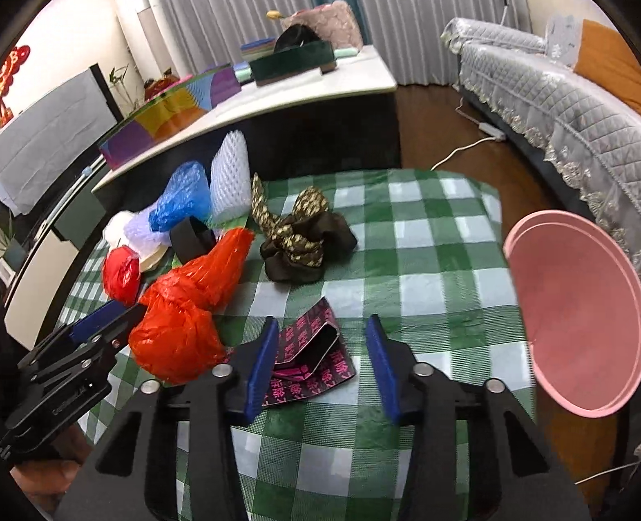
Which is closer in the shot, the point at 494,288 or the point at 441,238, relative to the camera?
the point at 494,288

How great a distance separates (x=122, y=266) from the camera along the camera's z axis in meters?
0.229

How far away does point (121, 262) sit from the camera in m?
0.231

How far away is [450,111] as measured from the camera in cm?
108.1

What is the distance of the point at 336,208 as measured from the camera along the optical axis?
0.806ft

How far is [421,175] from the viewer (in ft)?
0.815

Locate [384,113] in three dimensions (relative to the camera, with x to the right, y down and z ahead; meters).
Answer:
(0.063, -0.146, 0.213)

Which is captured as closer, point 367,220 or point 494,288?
point 494,288

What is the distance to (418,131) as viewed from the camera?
3.176 ft

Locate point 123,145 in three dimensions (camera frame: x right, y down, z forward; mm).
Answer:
(-350, -204, 306)

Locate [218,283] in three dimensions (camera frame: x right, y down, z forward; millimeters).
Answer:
(-76, 17, 176)

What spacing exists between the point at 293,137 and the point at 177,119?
0.673 ft

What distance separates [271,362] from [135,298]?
251 mm

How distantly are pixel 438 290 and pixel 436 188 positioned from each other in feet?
0.399

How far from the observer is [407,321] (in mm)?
156

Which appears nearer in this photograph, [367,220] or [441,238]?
[441,238]

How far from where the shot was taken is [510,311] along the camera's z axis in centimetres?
13.4

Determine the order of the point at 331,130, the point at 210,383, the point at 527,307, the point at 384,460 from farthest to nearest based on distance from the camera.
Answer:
the point at 527,307, the point at 331,130, the point at 384,460, the point at 210,383

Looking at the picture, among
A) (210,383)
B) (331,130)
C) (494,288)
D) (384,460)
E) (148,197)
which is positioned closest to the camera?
(210,383)

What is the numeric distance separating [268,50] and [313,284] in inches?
30.01

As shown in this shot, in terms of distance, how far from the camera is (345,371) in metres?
0.135

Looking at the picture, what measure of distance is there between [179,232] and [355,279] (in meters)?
0.157

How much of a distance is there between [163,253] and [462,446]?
13.23 inches
